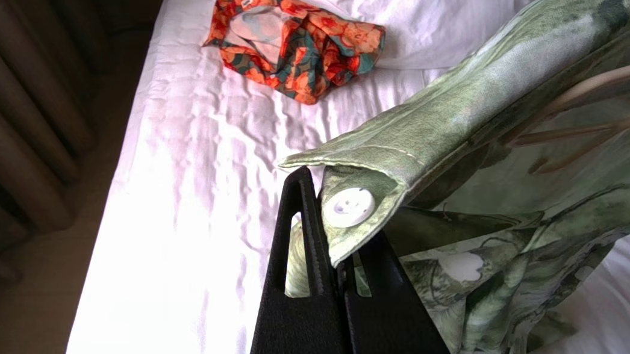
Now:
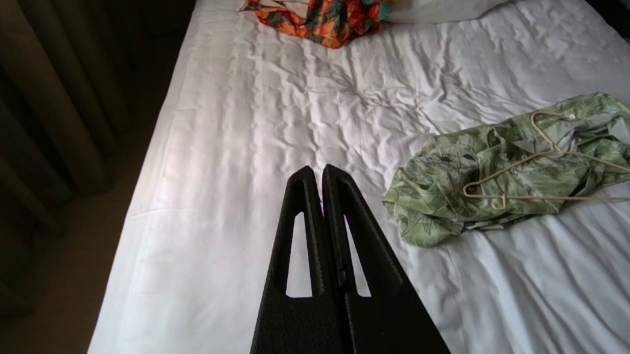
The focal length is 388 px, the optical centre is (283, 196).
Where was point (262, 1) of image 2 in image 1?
[228, 37]
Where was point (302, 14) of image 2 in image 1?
[272, 60]
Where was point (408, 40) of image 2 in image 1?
[392, 94]
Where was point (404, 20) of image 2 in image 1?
[388, 67]
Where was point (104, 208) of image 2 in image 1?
[66, 246]
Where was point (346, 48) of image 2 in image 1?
[322, 104]
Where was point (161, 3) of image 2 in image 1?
out of view
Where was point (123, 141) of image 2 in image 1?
[85, 163]
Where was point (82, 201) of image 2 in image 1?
[41, 238]
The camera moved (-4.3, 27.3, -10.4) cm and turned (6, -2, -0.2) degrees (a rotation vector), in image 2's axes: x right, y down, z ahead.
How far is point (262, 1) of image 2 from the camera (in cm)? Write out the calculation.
Match in image 1: (228, 37)
Lens distortion: small
Corrected for the turn = (228, 37) rotated by (-6, 2, 0.2) degrees = (244, 83)
Shift in y = 83 − 1 = 82 px
Pixels from centre = 83 − 196 = -113 px
Depth = (focal length × move down − pixels from centre × move ahead) / shift = (388 × 27.3 − (-113) × (-10.4)) / 82 = (10592.4 − 1175.2) / 82 = 9417.2 / 82 = 114.8 cm
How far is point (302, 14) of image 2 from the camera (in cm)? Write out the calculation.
Match in image 1: (272, 60)
Lens distortion: small
Corrected for the turn = (272, 60) rotated by (-6, 2, 0.2) degrees = (286, 104)
Shift in y = 104 − 14 = 90 px
Pixels from centre = 104 − 196 = -92 px
Depth = (focal length × move down − pixels from centre × move ahead) / shift = (388 × 27.3 − (-92) × (-10.4)) / 90 = (10592.4 − 956.8) / 90 = 9635.6 / 90 = 107.1 cm
